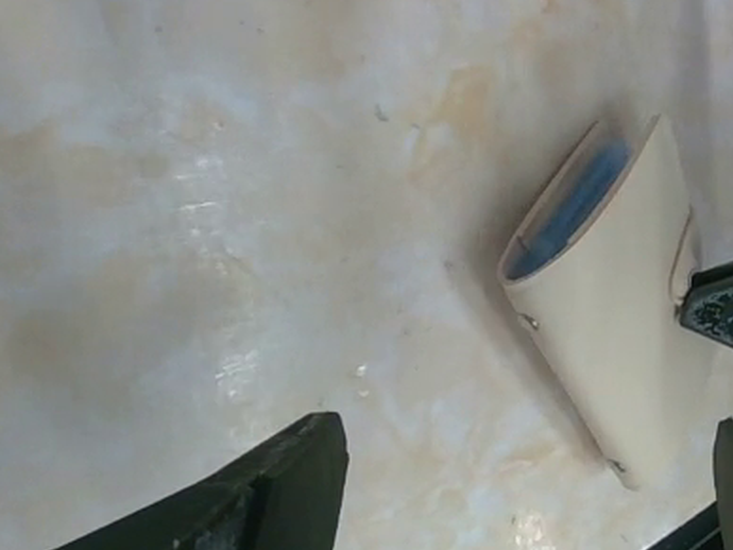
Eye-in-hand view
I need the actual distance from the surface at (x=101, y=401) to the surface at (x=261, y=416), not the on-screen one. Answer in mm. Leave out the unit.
37

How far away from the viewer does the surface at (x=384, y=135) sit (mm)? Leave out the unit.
216

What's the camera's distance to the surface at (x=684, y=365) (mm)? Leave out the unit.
274

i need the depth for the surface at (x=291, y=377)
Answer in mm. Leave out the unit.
209

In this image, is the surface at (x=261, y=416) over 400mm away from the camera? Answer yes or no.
no

